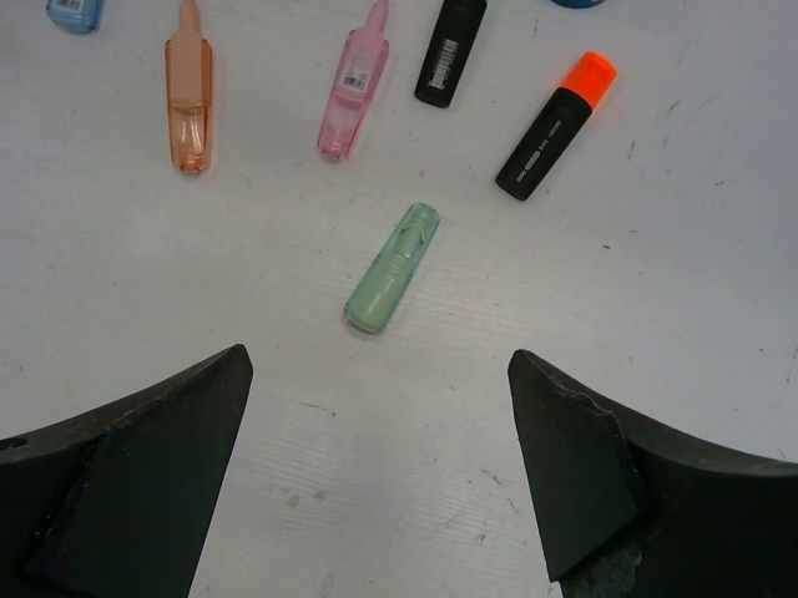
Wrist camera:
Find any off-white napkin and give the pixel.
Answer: The camera can't see the off-white napkin from here.
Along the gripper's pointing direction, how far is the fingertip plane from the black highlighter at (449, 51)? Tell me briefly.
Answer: 9.2 inches along the approach axis.
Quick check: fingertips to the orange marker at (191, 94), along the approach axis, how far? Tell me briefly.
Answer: About 8.0 inches, forward only.
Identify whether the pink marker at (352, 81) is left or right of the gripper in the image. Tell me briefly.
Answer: My answer: left.
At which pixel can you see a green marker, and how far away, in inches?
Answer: (393, 267), 11.4 inches
